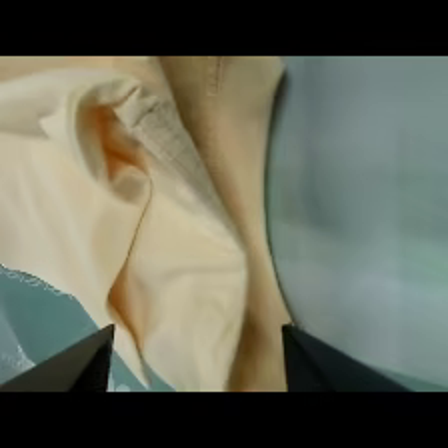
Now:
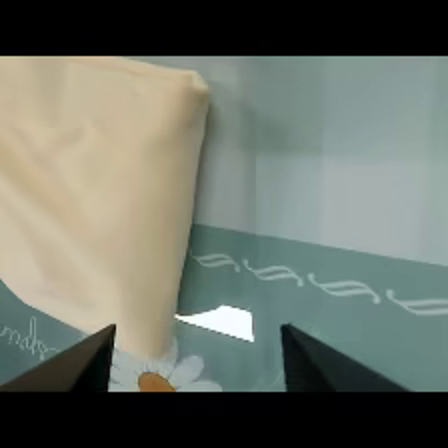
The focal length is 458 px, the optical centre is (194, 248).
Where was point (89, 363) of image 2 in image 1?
on the gripper
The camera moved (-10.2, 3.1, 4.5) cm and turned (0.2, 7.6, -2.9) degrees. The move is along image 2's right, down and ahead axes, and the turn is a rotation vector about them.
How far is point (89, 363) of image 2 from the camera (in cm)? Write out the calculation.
Same point in image 1: it moves with the camera, so can't triangulate
Depth by eye ~ 15.7 cm
